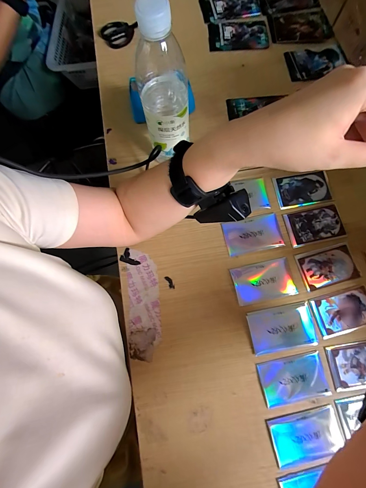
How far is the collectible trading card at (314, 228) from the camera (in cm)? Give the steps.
Endpoints: (287, 231), (340, 218)
True size ≈ 9.1 cm
Size in the image = √((340 − 287)² + (231 − 218)²) = 55 px
Focal length ≈ 240 px
Depth = focal length × true size / size in the image = 240 × 9.1 / 55 = 39.7 cm
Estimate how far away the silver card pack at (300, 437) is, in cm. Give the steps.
Endpoints: (272, 446), (339, 427)
True size ≈ 9.6 cm
Size in the image = √((339 − 272)² + (446 − 427)²) = 70 px
Depth = focal length × true size / size in the image = 240 × 9.6 / 70 = 32.9 cm
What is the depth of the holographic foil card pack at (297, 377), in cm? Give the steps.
Endpoints: (260, 387), (324, 370)
True size ≈ 9.5 cm
Size in the image = √((324 − 260)² + (387 − 370)²) = 66 px
Depth = focal length × true size / size in the image = 240 × 9.5 / 66 = 34.5 cm
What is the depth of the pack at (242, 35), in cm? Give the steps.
Endpoints: (208, 37), (268, 34)
True size ≈ 12.4 cm
Size in the image = √((268 − 208)² + (37 − 34)²) = 60 px
Depth = focal length × true size / size in the image = 240 × 12.4 / 60 = 49.6 cm
